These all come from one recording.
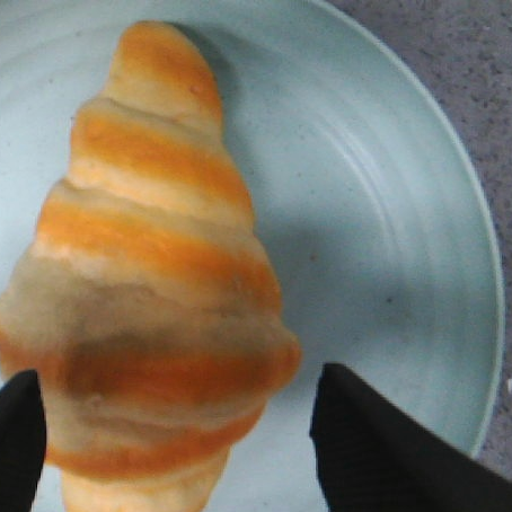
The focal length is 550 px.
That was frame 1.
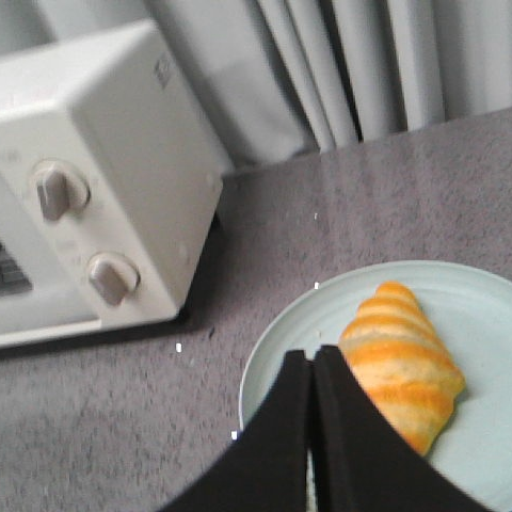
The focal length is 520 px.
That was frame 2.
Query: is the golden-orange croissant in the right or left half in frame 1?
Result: Left.
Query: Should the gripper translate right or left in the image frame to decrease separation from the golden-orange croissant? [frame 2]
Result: Right.
